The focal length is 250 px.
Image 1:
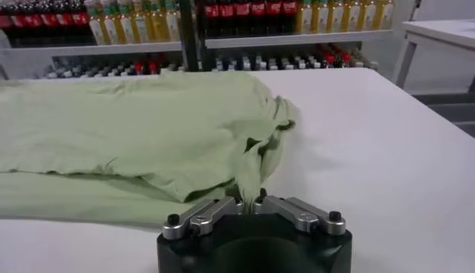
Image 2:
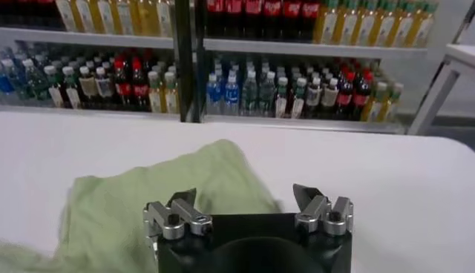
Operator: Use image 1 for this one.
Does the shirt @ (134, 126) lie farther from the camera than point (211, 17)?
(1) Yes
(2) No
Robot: 2
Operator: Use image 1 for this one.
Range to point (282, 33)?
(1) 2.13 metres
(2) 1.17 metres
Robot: 2
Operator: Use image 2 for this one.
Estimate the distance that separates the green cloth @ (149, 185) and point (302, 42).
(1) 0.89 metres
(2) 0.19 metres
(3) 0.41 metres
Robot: 1
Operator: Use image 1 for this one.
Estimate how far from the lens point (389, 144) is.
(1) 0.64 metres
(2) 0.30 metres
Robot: 2
